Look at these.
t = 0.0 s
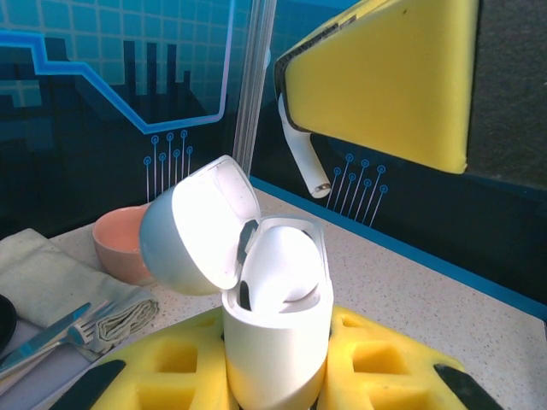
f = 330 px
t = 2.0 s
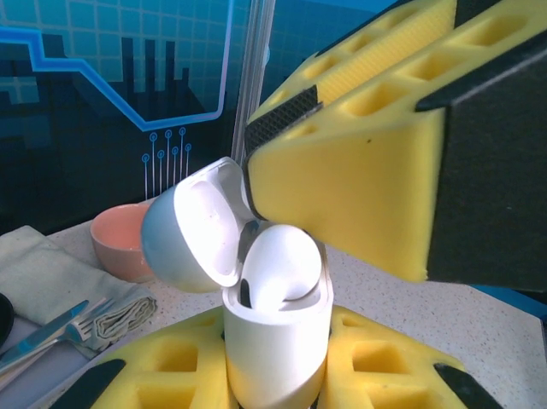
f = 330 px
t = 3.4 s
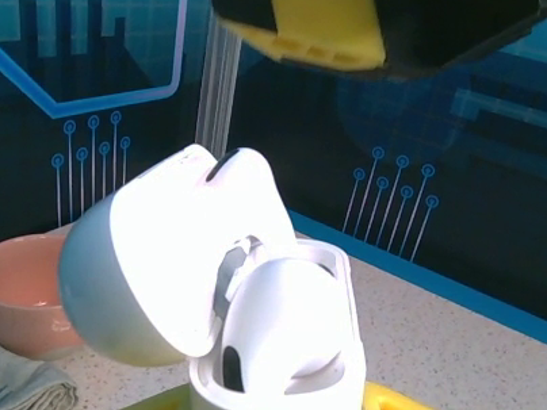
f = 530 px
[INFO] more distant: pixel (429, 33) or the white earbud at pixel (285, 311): Pixel (429, 33)
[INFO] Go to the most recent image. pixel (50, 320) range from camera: 41.3 centimeters
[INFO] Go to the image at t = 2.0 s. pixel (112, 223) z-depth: 47.7 centimeters
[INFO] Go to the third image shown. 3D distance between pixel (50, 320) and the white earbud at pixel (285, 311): 40.3 centimeters
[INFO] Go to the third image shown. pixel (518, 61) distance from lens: 61.4 centimeters
